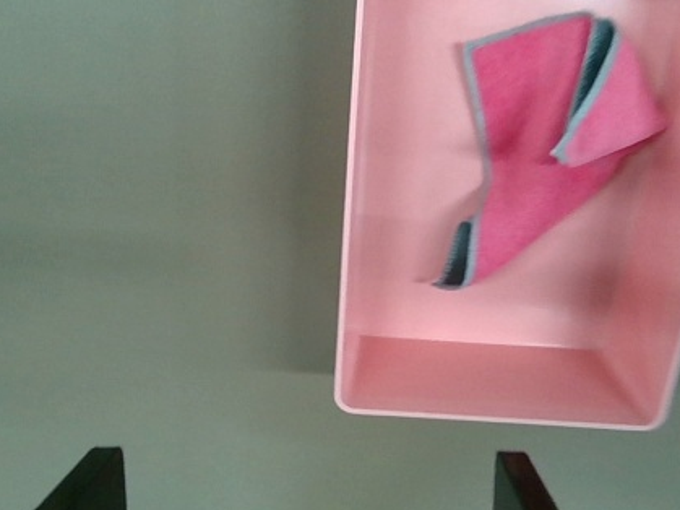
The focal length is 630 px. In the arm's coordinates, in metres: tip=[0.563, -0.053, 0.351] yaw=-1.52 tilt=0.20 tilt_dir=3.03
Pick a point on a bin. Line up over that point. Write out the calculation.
Bin: at (352, 169)
Going straight down, the gripper lands at: (349, 207)
Error right in the image: about 0.002 m
Error up in the image: about 0.025 m
Image right, in the arm's axes = (cos(yaw), sin(yaw)) = (cos(-1.52), sin(-1.52)) = (0.051, -0.999)
Image up, in the arm's axes = (-sin(yaw), cos(yaw)) = (0.999, 0.051)
Move = error right * image right + error up * image up = 0.002 * (0.051, -0.999) + 0.025 * (0.999, 0.051) = (0.025, -0.001) m
New position = tip + move = (0.563, -0.053) + (0.025, -0.001) = (0.588, -0.054) m
Length of the move = sqrt(0.025^2 + (-0.001)^2) = 0.025 m
Lined up before moving (within 0.02 m)? 0.025 >= 0.02, so no
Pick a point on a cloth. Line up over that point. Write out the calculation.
Cloth: at (549, 155)
Going straight down, the gripper lands at: (349, 207)
Error right in the image: about 0.152 m
Error up in the image: about 0.015 m
Image right, in the arm's axes = (cos(yaw), sin(yaw)) = (cos(-1.52), sin(-1.52)) = (0.051, -0.999)
Image up, in the arm's axes = (-sin(yaw), cos(yaw)) = (0.999, 0.051)
Move = error right * image right + error up * image up = 0.152 * (0.051, -0.999) + 0.015 * (0.999, 0.051) = (0.023, -0.151) m
New position = tip + move = (0.563, -0.053) + (0.023, -0.151) = (0.586, -0.204) m
Length of the move = sqrt(0.023^2 + (-0.151)^2) = 0.153 m
Lined up before moving (within 0.02 m)? 0.153 >= 0.02, so no
